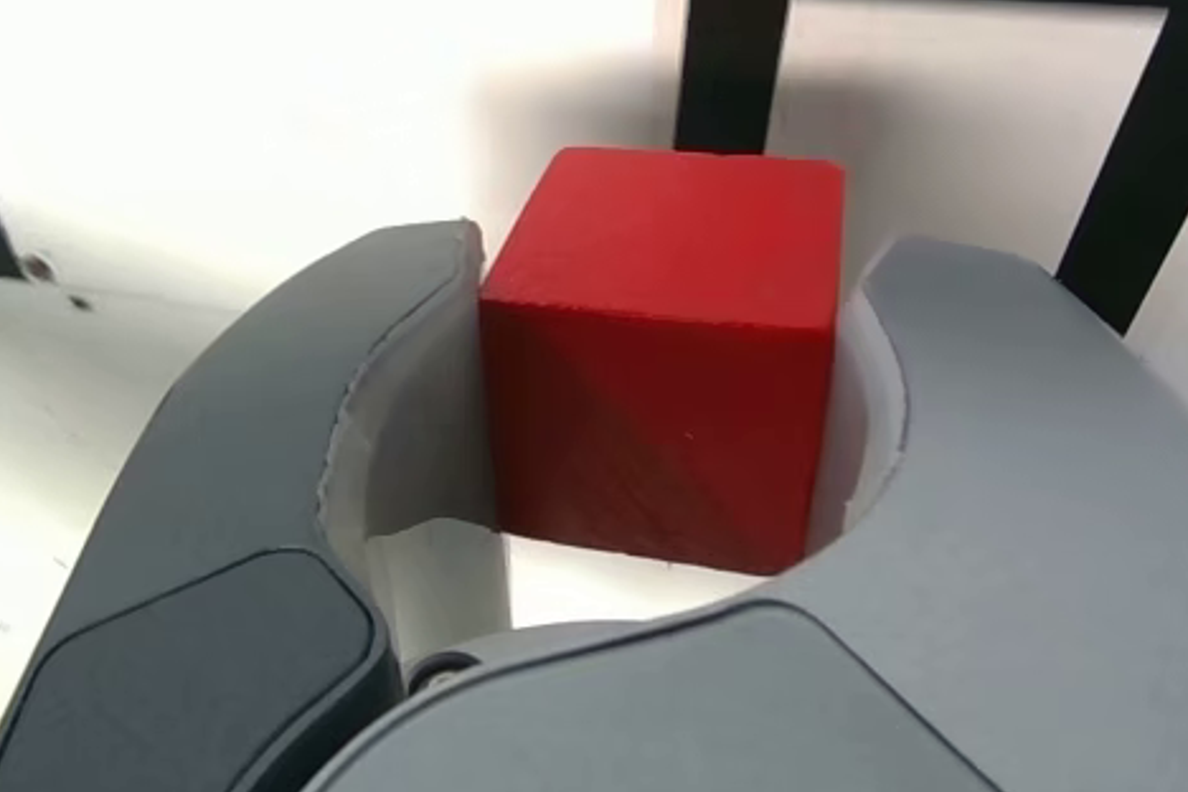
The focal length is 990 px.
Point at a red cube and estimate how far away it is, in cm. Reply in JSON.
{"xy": [701, 387], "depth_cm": 10.6}
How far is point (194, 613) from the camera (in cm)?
7.1
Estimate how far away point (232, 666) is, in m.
0.067
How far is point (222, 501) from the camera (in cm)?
7.9
